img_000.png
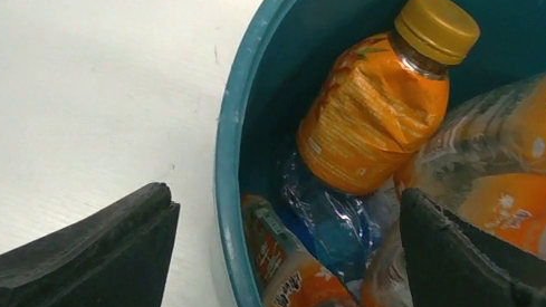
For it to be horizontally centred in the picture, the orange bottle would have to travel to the left.
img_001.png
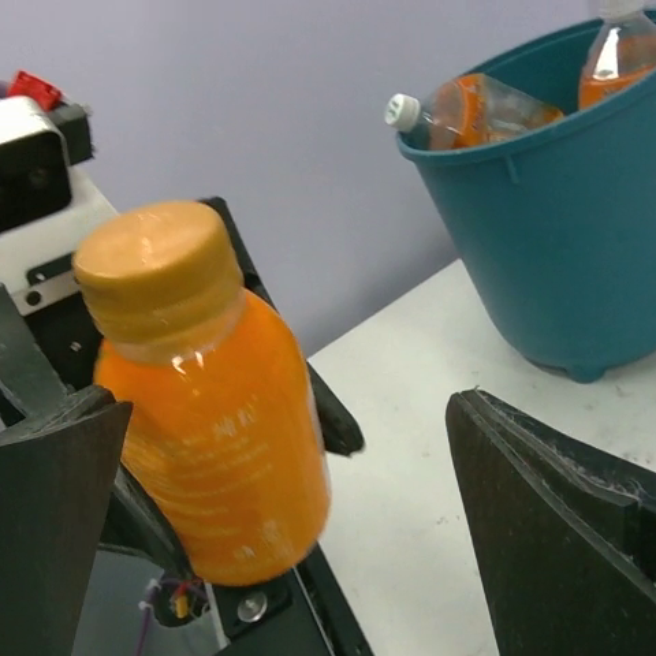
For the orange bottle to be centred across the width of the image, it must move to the right.
